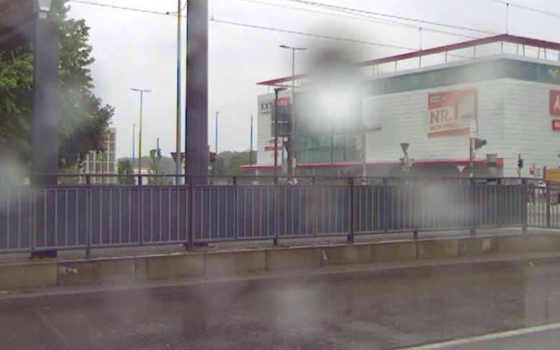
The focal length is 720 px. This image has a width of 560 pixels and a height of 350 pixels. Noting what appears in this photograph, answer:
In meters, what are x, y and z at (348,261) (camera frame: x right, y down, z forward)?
(0.94, 1.18, 10.42)

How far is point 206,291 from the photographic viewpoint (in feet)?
28.3

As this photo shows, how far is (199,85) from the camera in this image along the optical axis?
971 centimetres

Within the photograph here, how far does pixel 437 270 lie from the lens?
10.8 metres

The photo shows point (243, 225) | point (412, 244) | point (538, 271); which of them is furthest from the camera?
point (538, 271)

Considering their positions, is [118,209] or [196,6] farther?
[196,6]

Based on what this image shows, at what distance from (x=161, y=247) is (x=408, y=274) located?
3633mm

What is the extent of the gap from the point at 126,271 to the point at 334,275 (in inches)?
116

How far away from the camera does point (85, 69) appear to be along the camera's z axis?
3854cm

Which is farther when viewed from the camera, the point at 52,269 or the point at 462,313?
the point at 462,313

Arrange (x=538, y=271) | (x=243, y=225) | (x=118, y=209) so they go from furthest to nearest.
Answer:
1. (x=538, y=271)
2. (x=243, y=225)
3. (x=118, y=209)

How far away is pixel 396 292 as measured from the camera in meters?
11.5

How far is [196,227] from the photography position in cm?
930

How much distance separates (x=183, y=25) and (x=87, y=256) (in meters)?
3.29

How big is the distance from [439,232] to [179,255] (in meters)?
5.03

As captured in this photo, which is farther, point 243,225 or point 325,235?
point 325,235

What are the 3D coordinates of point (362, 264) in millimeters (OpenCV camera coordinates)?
(1128, 1212, 10387)

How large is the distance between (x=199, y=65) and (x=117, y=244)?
103 inches

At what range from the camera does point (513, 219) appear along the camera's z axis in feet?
44.8

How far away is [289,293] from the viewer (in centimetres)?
997

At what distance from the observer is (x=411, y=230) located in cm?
1196

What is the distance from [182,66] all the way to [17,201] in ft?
9.92

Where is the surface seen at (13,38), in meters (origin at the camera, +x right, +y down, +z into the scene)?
(-3.44, -1.70, 8.87)
